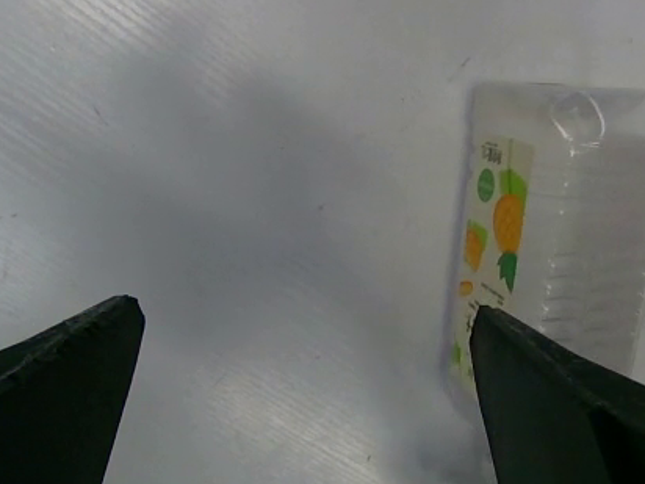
Say the depth of pixel (271, 317). (in inches) Leave out the unit.

13.1

Say the depth of pixel (7, 143). (in inches) Leave out the unit.

11.0

Say the depth of pixel (578, 451). (in inches) Leave out the unit.

3.4

Say the depth of pixel (104, 190). (in inches) Leave out the unit.

11.6

Say the depth of pixel (201, 38). (in inches) Leave out the unit.

11.2

